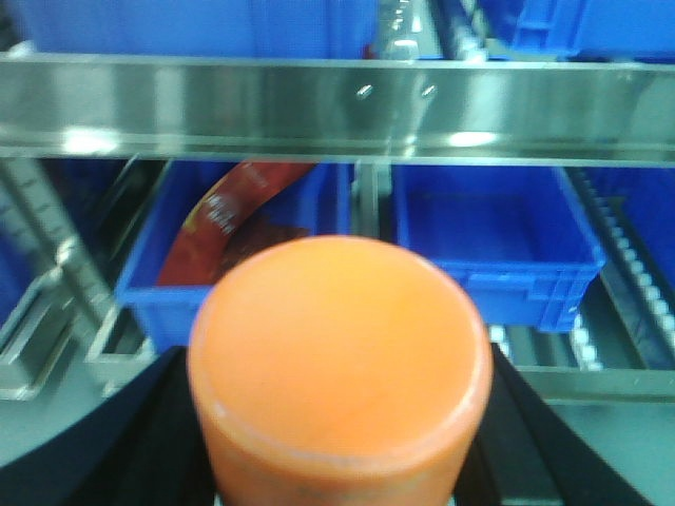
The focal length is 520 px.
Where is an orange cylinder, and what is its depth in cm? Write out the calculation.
Pixel: (339, 358)
Edges: (188, 370), (492, 370)
Size in the image = 492 - 188 = 304 px
Physical size: about 4.8 cm
Depth = focal length * physical size / size in the image = 520 * 4.8 / 304 = 8.2 cm
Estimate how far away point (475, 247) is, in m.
1.09
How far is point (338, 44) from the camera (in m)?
0.45
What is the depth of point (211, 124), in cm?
48.8
